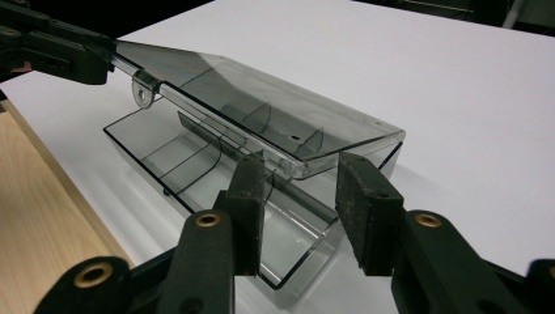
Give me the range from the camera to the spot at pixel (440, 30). I'd estimate 0.392m.
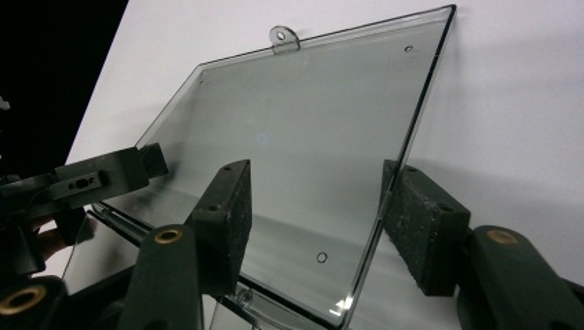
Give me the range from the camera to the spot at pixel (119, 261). I'd estimate 0.195m.
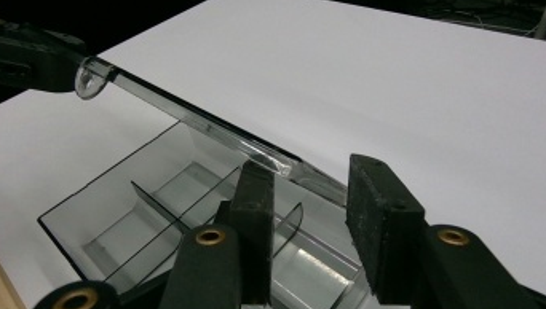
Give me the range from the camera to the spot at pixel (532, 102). I'd estimate 0.304m.
